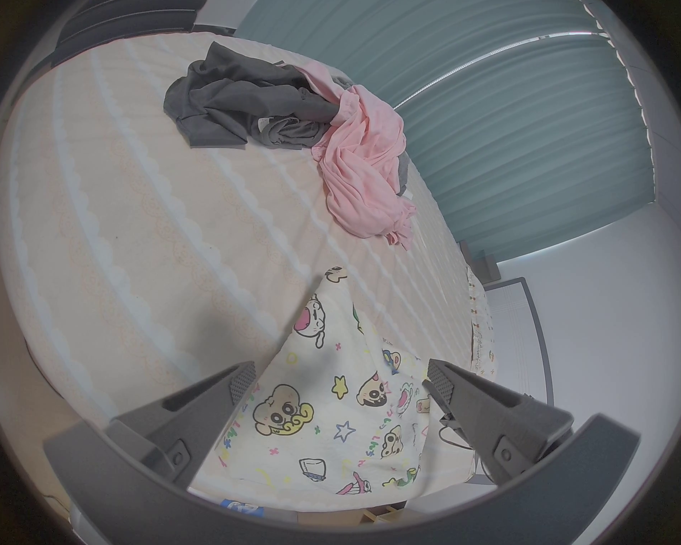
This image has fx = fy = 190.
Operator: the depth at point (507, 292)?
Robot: About 1.224 meters.
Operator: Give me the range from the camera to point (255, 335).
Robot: About 0.160 meters.
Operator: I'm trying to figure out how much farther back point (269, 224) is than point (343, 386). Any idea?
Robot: About 0.043 meters.
